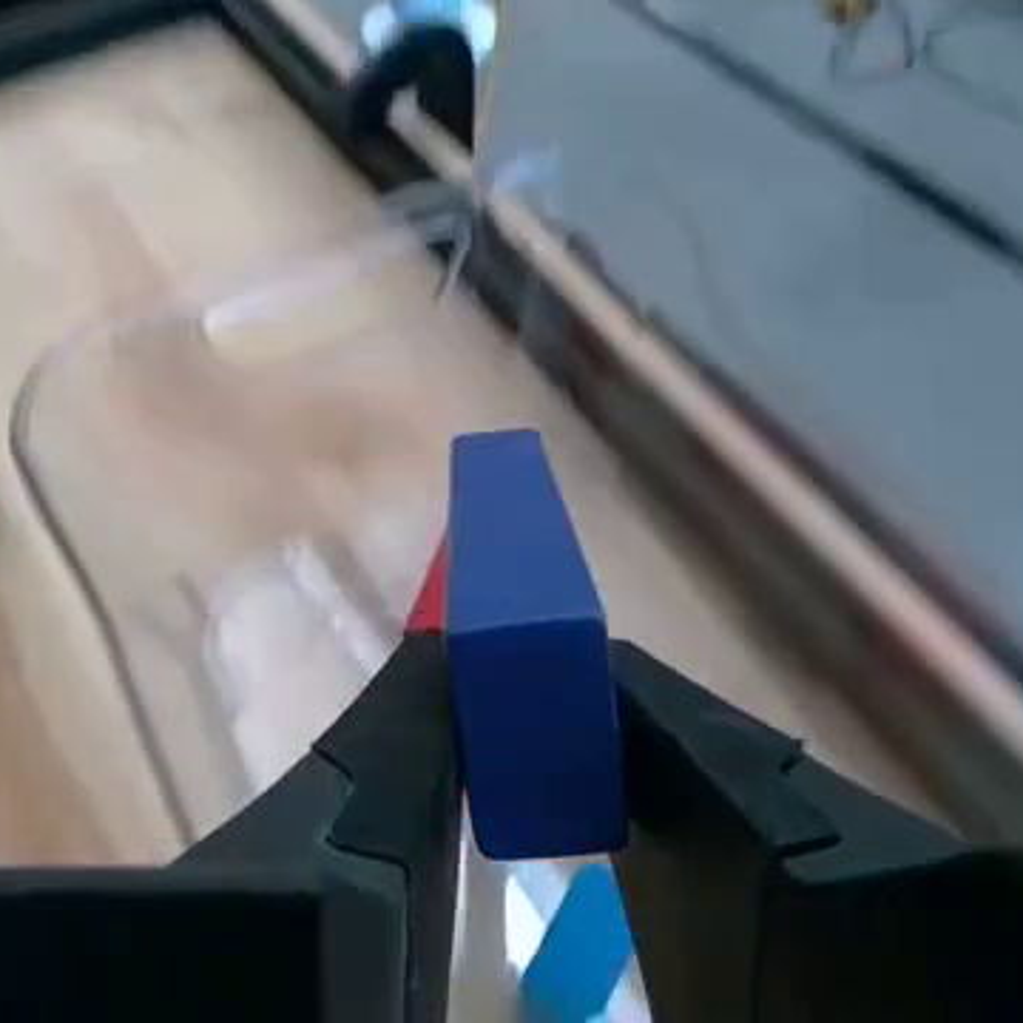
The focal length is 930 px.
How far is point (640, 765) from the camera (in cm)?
8.8
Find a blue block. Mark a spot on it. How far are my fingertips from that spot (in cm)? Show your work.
Where the fingertips would meet: pixel (534, 671), depth ≈ 10.9 cm
Blue block: pixel (524, 637), depth ≈ 8.6 cm
Ahead = object depth - fingertip depth = 8.6 - 10.9 = -2.3 cm
Right of the fingertips ≈ -0.3 cm
Down from the fingertips ≈ -0.7 cm
Total distance = sqrt(ahead^2 + right^2 + down^2) = sqrt((-2.3)^2 + (-0.3)^2 + (-0.7)^2) = 2.4 cm
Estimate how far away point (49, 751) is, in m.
0.27
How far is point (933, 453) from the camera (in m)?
1.24
